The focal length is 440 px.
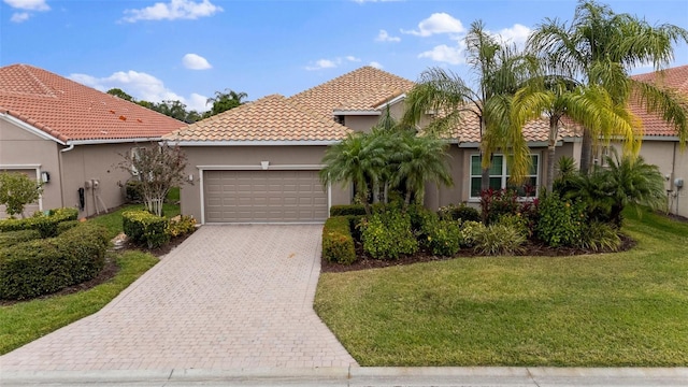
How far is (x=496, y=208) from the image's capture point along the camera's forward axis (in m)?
13.0

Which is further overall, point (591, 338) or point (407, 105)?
point (407, 105)

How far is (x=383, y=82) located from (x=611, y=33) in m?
12.1

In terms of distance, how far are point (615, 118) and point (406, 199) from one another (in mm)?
5437

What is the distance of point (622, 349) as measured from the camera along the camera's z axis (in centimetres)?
616

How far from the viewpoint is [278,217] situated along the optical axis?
630 inches

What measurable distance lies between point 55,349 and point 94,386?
1.41m

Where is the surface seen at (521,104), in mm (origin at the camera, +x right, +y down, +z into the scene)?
(4339, -2163, 10844)

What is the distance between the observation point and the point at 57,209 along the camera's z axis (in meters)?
14.5

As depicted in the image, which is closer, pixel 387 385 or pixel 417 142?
pixel 387 385

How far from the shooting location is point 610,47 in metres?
11.9

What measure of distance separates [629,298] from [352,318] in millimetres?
5101

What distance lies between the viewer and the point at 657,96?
11.8 metres

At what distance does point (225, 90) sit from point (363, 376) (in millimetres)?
32052

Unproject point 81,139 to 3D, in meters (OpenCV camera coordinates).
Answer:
(-9.81, -2.03, 16.59)

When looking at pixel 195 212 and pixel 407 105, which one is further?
pixel 195 212

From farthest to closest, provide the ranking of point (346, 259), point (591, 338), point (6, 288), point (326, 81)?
point (326, 81)
point (346, 259)
point (6, 288)
point (591, 338)

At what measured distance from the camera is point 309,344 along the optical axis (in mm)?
6582

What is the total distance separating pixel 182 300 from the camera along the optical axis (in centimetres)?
857

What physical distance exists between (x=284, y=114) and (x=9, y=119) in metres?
9.66

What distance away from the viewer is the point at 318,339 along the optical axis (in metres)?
6.76

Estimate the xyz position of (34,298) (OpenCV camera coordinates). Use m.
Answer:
(-5.97, 2.03, 8.59)

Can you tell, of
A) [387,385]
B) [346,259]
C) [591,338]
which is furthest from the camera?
[346,259]
